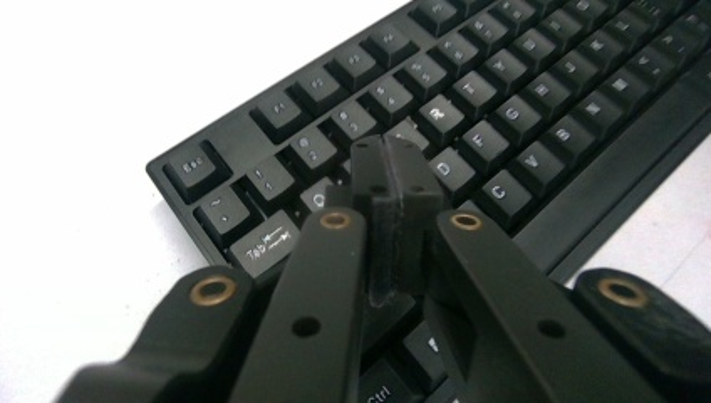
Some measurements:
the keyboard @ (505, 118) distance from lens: 139 mm
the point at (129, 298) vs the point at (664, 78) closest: the point at (129, 298)
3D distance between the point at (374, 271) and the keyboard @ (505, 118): 91 mm
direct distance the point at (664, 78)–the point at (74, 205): 247 mm
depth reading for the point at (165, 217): 143 mm
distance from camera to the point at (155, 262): 135 mm
